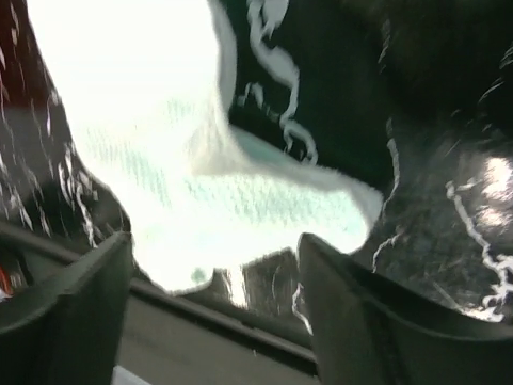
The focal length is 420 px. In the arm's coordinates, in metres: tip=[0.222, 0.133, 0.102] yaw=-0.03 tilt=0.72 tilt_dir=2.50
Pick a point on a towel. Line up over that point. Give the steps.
Towel: at (105, 45)
Spot straight below the gripper: (276, 193)
Offset right in the image ≈ -0.141 m
Offset up in the image ≈ 0.046 m
Image right, in the arm's axes = (cos(yaw), sin(yaw)) = (cos(-0.03), sin(-0.03)) = (1.000, -0.030)
Image up, in the arm's axes = (-sin(yaw), cos(yaw)) = (0.030, 1.000)
Move = offset right × image right + offset up × image up = -0.141 × (1.000, -0.030) + 0.046 × (0.030, 1.000) = (-0.140, 0.050) m
Goal = tip + move = (0.222, 0.133) + (-0.140, 0.050) = (0.082, 0.183) m
Distance to move = √((-0.140)² + 0.050²) = 0.149 m
Lined up before the move (within 0.02 m)? 0.149 ≥ 0.02, so no
